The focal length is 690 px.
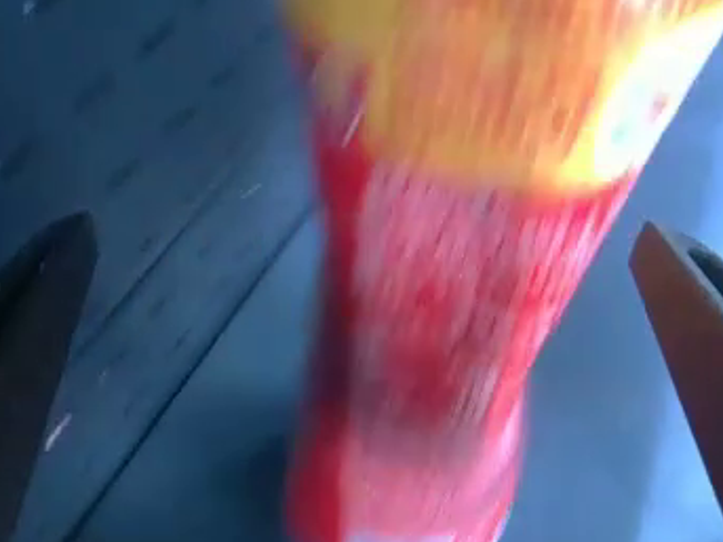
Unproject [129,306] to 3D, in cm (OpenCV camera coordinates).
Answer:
(-6.7, 1.0, 19.3)

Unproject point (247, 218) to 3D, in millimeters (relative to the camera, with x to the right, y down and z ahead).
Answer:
(-41, -19, 245)

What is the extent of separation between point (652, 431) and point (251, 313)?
144 mm

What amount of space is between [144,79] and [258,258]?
10.5cm

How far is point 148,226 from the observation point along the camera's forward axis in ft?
0.624

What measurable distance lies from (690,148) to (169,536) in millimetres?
286

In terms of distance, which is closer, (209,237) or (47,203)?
(47,203)

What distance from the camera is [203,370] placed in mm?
240

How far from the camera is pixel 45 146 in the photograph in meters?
0.145

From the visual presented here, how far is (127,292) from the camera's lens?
7.48 inches

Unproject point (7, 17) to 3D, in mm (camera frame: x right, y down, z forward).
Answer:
(-67, -48, 126)

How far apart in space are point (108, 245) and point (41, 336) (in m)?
0.082

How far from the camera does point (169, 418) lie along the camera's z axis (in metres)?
0.227

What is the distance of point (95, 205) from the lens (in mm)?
166

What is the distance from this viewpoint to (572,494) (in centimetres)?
21.5

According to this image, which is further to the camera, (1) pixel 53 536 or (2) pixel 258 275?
(2) pixel 258 275

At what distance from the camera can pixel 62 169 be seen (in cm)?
15.2

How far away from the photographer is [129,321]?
196mm
